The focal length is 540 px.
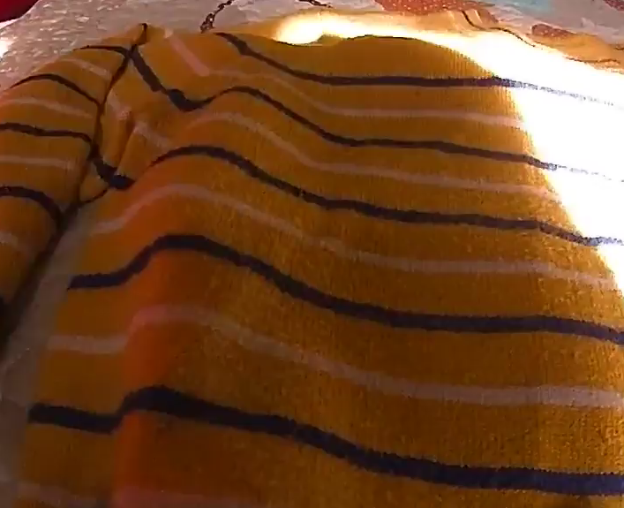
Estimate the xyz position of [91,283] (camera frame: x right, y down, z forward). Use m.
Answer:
(-0.061, 0.006, 0.142)

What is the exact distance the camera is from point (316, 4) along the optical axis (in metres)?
0.37

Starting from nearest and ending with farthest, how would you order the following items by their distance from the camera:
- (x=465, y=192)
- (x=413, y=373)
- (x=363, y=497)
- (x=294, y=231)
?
1. (x=363, y=497)
2. (x=413, y=373)
3. (x=294, y=231)
4. (x=465, y=192)

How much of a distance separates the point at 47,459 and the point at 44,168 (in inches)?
4.27

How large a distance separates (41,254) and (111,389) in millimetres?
71

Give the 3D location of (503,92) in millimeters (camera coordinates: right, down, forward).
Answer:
(81, -73, 220)

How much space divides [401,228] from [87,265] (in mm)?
92

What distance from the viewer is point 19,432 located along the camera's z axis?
11.7 centimetres

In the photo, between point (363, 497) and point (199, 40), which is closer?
point (363, 497)

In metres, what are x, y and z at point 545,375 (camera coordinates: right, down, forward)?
(0.055, 0.028, 0.118)

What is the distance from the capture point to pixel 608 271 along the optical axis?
0.479 ft

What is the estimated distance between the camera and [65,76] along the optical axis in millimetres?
221

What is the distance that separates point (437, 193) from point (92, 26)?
29.0cm

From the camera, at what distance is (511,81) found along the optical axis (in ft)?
0.74

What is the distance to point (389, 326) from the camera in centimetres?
13.0

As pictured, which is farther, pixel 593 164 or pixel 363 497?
pixel 593 164

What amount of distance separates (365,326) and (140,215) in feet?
0.23

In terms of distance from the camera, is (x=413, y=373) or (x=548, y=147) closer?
(x=413, y=373)

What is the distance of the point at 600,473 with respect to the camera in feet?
0.32

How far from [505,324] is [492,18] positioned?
307mm

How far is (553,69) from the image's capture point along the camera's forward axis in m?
0.23

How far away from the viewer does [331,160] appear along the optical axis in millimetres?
184

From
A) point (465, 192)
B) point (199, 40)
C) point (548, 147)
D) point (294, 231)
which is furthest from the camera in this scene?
point (199, 40)
